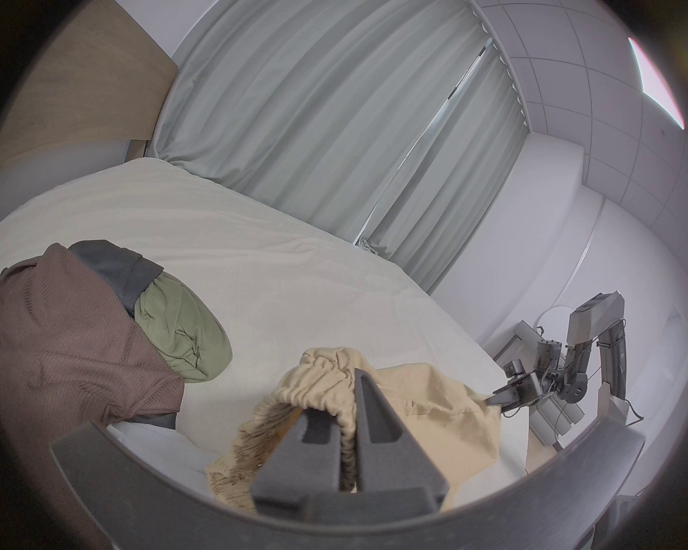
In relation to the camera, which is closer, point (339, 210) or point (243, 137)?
point (243, 137)

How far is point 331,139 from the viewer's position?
3.015 feet

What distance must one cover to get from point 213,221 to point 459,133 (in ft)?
5.776

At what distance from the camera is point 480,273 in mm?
1800

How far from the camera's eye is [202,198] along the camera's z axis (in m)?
0.536

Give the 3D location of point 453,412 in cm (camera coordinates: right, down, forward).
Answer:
(15.5, 19.4, 20.2)

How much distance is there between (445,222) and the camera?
5.290 feet

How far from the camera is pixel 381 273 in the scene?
1.054m

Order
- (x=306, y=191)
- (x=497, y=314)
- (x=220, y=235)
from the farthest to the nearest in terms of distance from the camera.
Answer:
(x=497, y=314) > (x=306, y=191) > (x=220, y=235)

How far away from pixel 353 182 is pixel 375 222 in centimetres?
37.5

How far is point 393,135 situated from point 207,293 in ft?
4.352

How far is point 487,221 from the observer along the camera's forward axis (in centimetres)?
178.9

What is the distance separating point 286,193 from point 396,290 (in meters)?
0.833

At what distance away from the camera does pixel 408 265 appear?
180.9 cm

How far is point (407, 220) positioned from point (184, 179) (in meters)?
1.473

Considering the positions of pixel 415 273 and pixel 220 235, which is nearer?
pixel 220 235

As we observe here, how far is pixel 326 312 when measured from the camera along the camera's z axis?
414 mm

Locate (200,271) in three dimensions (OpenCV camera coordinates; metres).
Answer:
(-0.257, -0.008, 0.281)

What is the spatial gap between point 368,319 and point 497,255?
6.734 feet

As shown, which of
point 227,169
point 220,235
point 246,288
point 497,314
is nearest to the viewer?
point 246,288

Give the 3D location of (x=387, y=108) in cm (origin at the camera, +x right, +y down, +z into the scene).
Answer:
(27.0, -103.7, 89.4)

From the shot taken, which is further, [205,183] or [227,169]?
[227,169]

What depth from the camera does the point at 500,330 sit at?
5.471 feet
